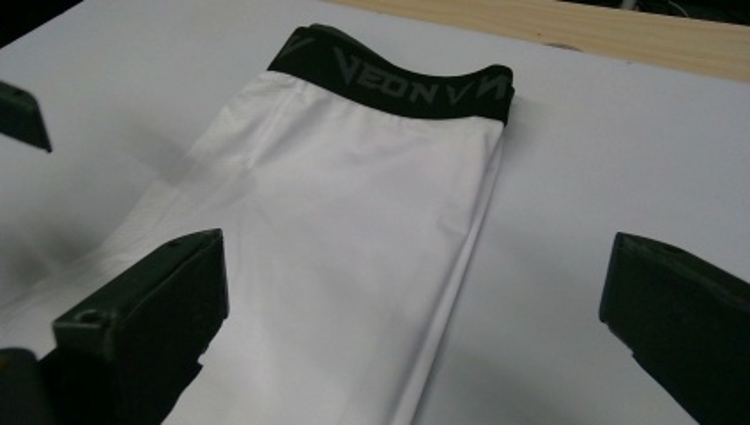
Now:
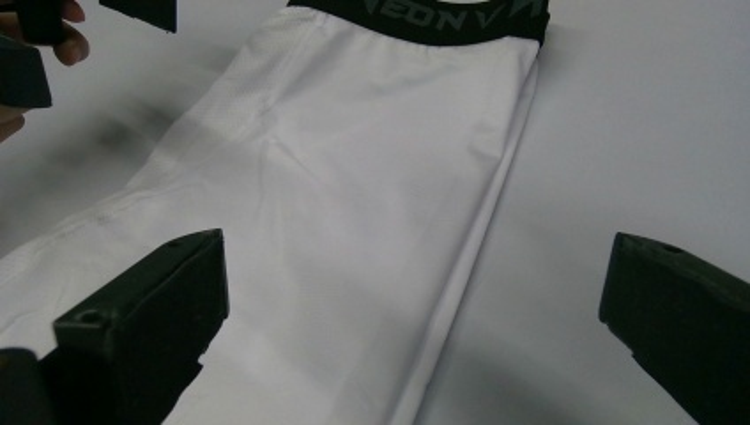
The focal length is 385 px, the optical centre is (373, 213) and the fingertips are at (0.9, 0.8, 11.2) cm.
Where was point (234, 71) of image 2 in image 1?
[214, 133]
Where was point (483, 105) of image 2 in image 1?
[451, 181]
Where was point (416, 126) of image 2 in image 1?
[389, 197]
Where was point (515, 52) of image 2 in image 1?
[481, 131]
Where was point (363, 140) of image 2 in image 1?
[339, 209]
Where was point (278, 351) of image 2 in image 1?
out of view
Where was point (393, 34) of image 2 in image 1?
[368, 103]
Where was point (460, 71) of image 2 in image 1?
[431, 144]
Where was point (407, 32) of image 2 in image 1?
[382, 103]
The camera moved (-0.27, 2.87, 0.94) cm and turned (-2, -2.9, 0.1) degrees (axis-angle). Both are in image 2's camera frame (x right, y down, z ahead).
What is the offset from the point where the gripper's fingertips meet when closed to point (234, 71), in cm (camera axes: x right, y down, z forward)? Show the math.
Match in image 1: (214, 133)
Lens distortion: small
With the camera's turn undone = (214, 133) rotated by (2, 2.9, -0.1) degrees = (235, 121)
Parallax in y = 121 - 71 = 50 px
Pixels from centre = 121 - 213 = -92 px
Depth = (focal length · move down - pixels from centre · move ahead) / parallax = (385 · 2.87 - (-92) · 0.94) / 50 = (1104.95 - (-86.48)) / 50 = 1191.43 / 50 = 23.8 cm
Right of the camera = (x - centre x) · depth / focal length = (234 - 373) · 23.8 / 385 = -8.6 cm
Down from the camera = (y - centre y) · depth / focal length = (71 - 213) · 23.8 / 385 = -8.8 cm
Offset = (right, down, depth) - fingertips = (-8.6, -8.8, 23.8) - (0.9, 0.8, 11.2) = (-9.5, -9.6, 12.6) cm
Between the fingers? no
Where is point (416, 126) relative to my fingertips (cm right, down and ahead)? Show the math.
Match in image 1: (389, 197)
Lens distortion: small
With the camera's turn undone = (389, 197) rotated by (2, 2.9, -0.1) degrees = (409, 183)
Parallax in y = 183 - 126 = 57 px
Pixels from centre = 183 - 213 = -30 px
Depth = (focal length · move down - pixels from centre · move ahead) / parallax = (385 · 2.87 - (-30) · 0.94) / 57 = (1104.95 - (-28.2)) / 57 = 1133.15 / 57 = 19.9 cm
Right of the camera = (x - centre x) · depth / focal length = (416 - 373) · 19.9 / 385 = 2.2 cm
Down from the camera = (y - centre y) · depth / focal length = (126 - 213) · 19.9 / 385 = -4.5 cm
Offset = (right, down, depth) - fingertips = (2.2, -4.5, 19.9) - (0.9, 0.8, 11.2) = (1.3, -5.3, 8.7) cm
Between the fingers? no
